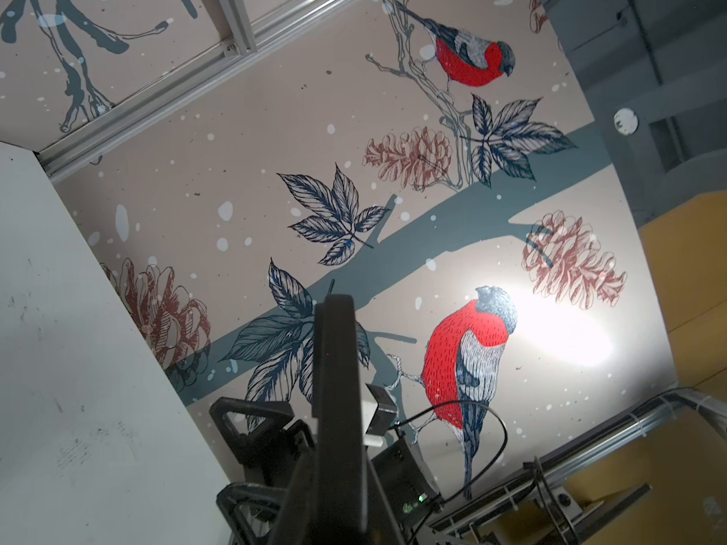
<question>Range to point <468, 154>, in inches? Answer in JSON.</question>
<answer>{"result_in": 26.6}</answer>
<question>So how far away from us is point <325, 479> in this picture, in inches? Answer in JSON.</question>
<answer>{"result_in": 2.7}</answer>
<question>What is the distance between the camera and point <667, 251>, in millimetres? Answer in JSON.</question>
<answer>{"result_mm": 1414}</answer>
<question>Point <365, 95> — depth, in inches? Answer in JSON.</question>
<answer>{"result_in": 25.5}</answer>
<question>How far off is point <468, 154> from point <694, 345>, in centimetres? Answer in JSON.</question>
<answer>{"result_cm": 81.4}</answer>
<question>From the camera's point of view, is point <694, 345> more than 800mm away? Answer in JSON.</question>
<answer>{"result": true}</answer>
